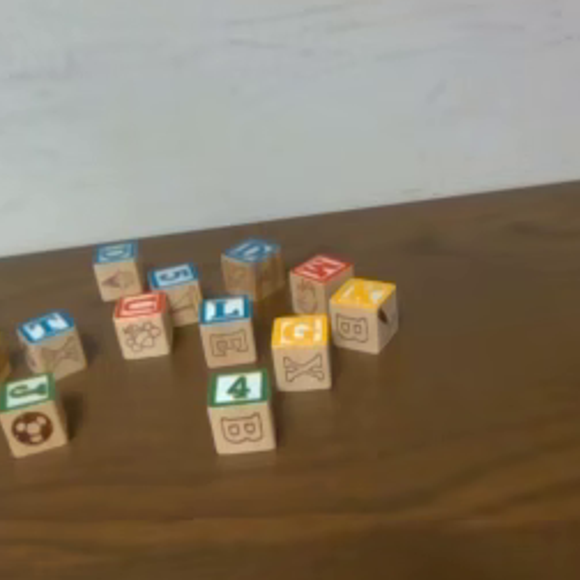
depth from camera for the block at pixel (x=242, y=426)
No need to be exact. 37 centimeters
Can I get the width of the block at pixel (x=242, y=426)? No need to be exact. 3 centimeters
